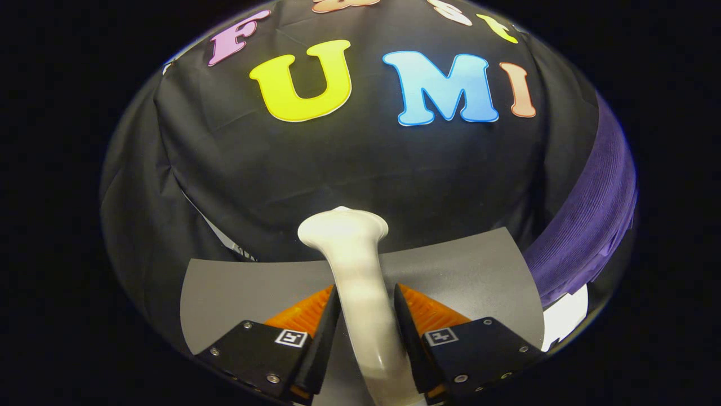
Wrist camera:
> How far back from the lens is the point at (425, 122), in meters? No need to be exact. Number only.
0.50
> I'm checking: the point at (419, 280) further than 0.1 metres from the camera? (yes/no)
yes
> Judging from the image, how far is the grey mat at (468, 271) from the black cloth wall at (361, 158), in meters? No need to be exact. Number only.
0.48
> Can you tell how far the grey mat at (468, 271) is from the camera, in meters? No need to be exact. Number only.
0.18
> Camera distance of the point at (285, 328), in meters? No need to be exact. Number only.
0.08
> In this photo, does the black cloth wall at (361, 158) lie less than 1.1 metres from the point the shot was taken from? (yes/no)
yes
